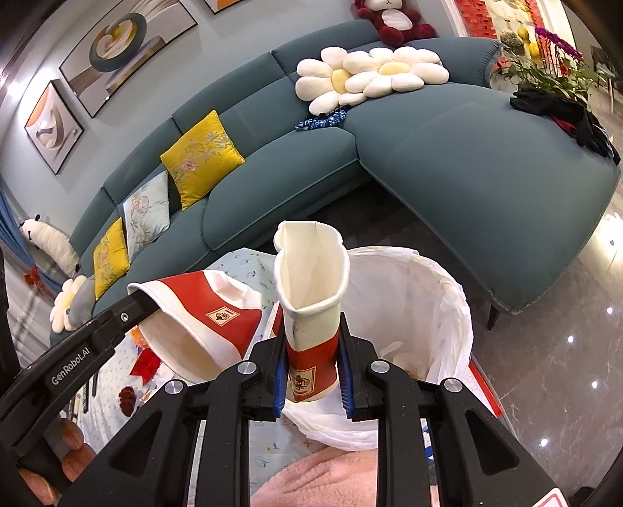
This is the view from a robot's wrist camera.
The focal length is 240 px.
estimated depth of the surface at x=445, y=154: 456 mm
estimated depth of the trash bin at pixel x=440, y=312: 255 mm
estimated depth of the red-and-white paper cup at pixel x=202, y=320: 122 mm
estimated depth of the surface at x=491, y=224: 336 mm
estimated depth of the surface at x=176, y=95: 1058 mm
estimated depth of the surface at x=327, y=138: 837 mm
